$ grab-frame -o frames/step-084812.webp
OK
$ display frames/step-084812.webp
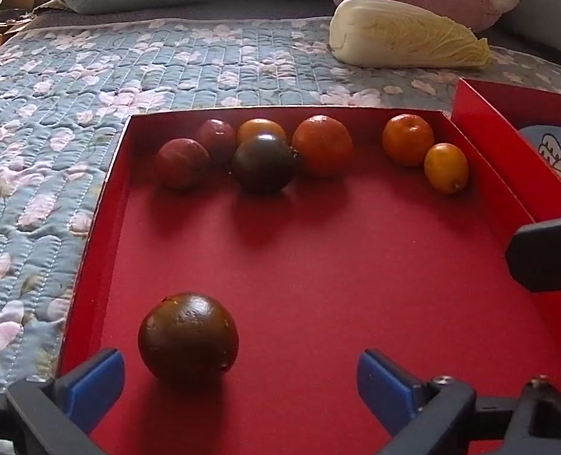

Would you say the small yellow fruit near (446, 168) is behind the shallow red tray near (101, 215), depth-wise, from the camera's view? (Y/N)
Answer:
Y.
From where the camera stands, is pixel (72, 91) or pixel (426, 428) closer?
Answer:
pixel (426, 428)
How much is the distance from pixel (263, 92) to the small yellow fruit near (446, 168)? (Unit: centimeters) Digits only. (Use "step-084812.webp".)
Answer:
19.4
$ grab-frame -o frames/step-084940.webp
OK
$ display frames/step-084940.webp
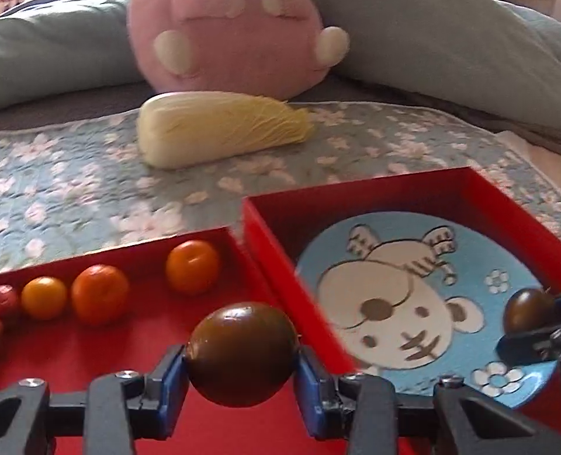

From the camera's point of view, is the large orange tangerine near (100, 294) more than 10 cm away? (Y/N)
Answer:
Y.
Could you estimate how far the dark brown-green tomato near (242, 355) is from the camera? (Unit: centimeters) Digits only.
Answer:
13.2
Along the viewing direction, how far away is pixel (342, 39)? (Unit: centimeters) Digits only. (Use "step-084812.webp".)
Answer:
45.3
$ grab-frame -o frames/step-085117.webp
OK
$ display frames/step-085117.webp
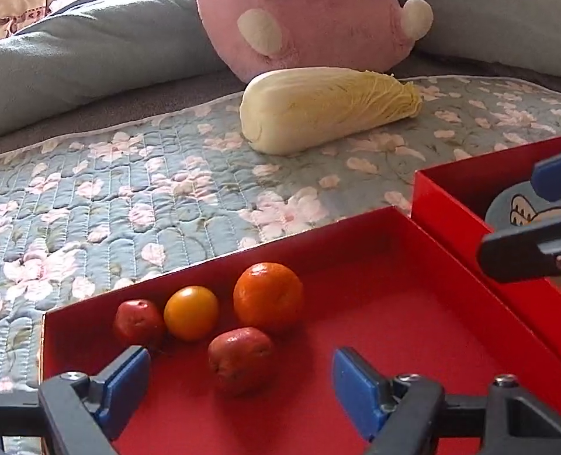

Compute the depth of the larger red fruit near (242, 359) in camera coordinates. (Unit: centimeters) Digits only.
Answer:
20.6
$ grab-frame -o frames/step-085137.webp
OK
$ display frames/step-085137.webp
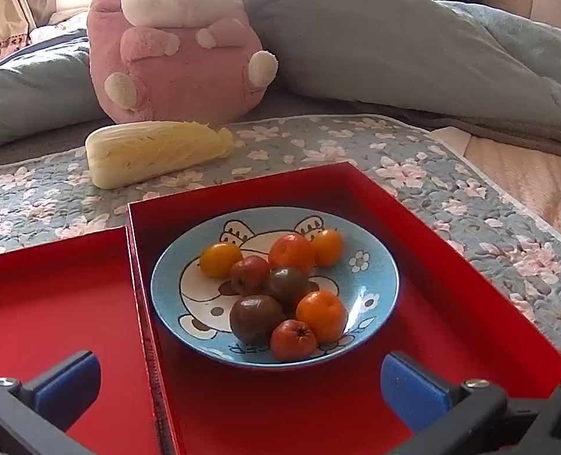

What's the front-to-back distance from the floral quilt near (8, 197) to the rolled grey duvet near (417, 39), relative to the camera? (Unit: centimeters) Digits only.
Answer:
17.4
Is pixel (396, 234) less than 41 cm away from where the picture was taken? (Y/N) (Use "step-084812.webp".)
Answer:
Y.
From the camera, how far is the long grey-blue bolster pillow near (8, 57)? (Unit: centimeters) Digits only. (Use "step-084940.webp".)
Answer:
55.1
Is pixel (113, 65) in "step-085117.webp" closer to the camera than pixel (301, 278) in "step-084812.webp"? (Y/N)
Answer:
N.
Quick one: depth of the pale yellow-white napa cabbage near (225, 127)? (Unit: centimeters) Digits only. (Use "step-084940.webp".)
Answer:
45.9
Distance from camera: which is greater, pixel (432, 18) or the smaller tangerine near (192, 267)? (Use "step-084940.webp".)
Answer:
pixel (432, 18)
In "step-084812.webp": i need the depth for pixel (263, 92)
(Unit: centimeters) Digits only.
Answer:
39.7
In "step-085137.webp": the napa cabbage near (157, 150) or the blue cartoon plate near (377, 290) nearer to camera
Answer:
blue cartoon plate
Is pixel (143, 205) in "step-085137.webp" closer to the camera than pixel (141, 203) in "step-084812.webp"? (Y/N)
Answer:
N.
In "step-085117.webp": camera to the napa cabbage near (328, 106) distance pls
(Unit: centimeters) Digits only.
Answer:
41.0
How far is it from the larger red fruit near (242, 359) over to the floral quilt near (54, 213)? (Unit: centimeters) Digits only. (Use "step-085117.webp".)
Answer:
26.2
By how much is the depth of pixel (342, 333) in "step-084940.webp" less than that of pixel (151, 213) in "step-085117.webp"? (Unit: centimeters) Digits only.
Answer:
6.7
